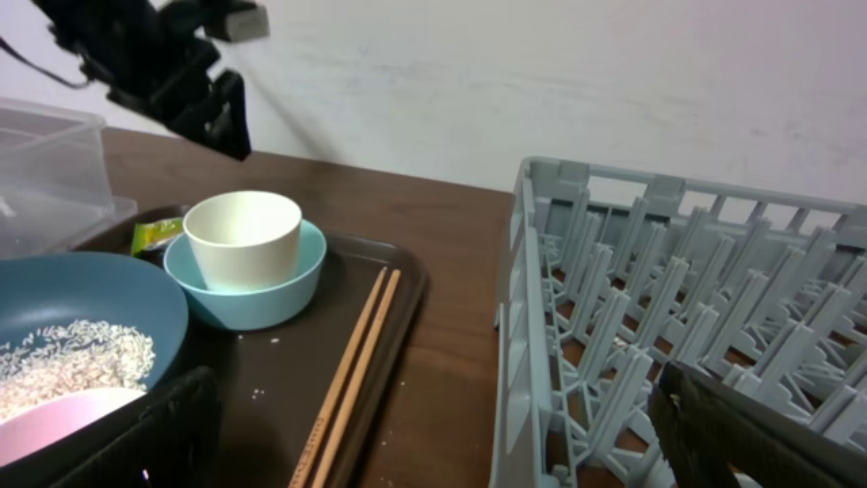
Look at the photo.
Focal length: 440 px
- To swap the rice and the white cup, which way should someone at the camera slide the white cup, right or left?
= left
- Seen from the wrist camera, should the robot steer its gripper left or right to retreat from the rice?
= right
- Which side of the black tray at (287, 368) do I nudge, right or left, so it ends up closer to the middle of the image?
= left
